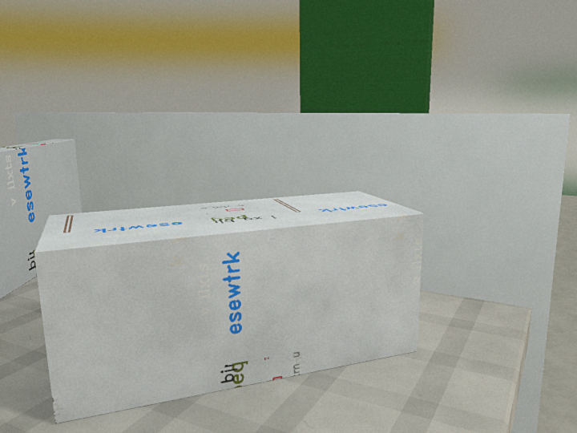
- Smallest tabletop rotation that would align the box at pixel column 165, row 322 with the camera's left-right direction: 20°
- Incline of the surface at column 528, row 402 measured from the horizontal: 90°
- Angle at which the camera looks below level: 13°
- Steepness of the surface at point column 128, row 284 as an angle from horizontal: 90°
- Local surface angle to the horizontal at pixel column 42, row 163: 90°
